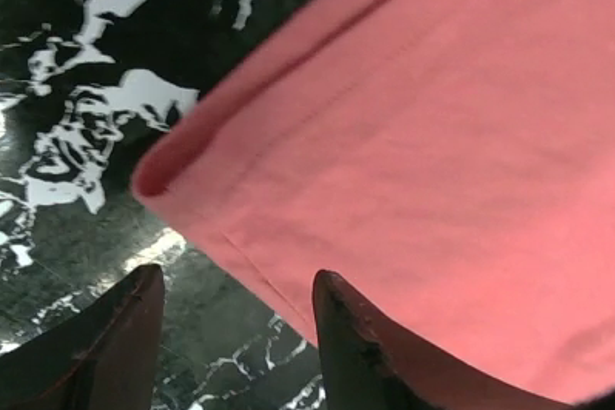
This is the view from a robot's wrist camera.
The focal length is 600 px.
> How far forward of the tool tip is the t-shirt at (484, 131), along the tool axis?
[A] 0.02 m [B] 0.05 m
B
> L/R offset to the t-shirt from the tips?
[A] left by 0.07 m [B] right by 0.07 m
B
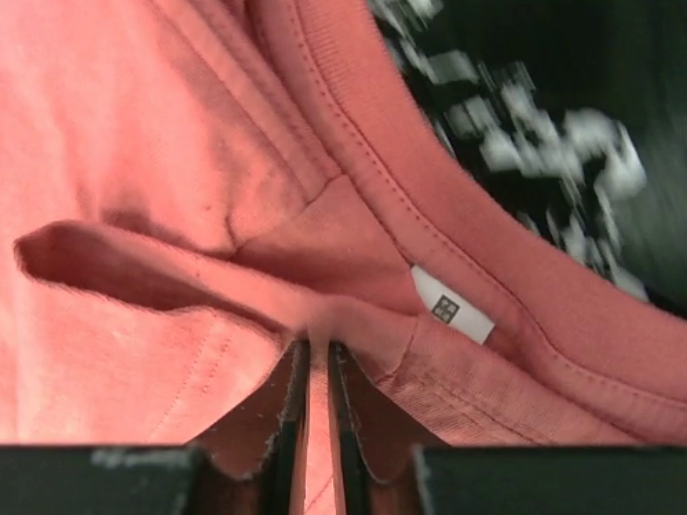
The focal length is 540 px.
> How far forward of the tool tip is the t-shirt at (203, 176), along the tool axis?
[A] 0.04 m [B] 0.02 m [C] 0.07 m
B
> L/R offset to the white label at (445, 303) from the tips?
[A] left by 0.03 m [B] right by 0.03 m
B
